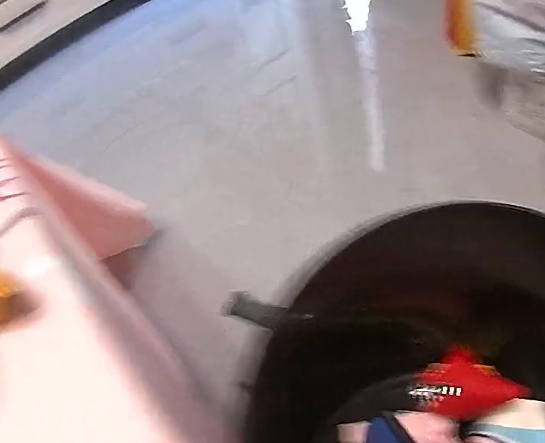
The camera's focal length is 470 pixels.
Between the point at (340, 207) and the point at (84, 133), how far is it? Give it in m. 0.73m
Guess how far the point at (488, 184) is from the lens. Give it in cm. 79cm
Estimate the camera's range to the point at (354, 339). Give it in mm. 260mm
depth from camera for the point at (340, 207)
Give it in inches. 32in
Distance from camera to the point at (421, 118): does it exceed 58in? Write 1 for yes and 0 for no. 0
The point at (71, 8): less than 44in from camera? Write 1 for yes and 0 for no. 0
